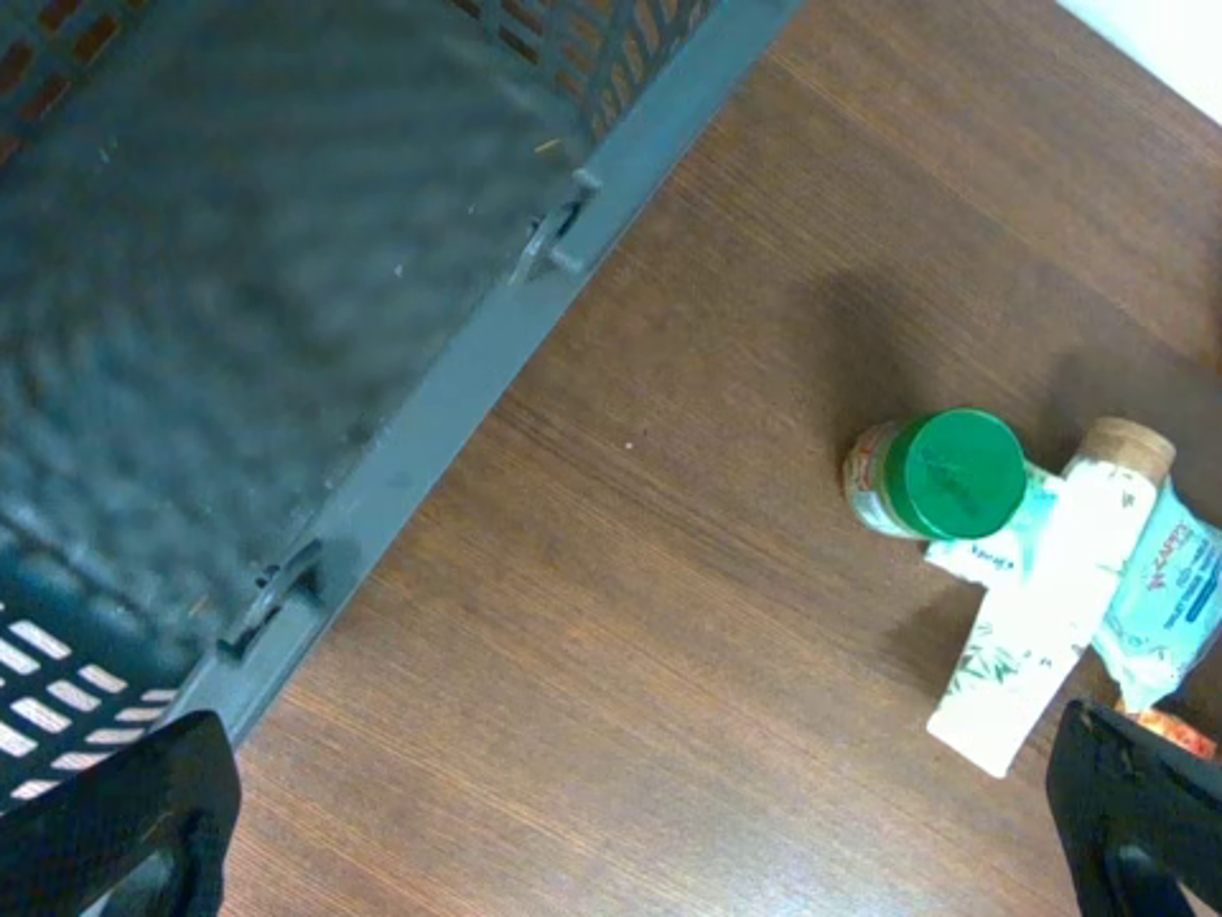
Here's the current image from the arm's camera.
Quick check: how far is the teal plastic packet seen at column 1187, row 571 from the jar seen at column 938, row 467? Use millimetres.

About 195 millimetres.

the jar, width
Use millimetres.

About 59 millimetres.

The jar length? Use millimetres.

About 96 millimetres.

depth check: the teal plastic packet seen at column 1187, row 571 vs the jar, which is farther

The teal plastic packet.

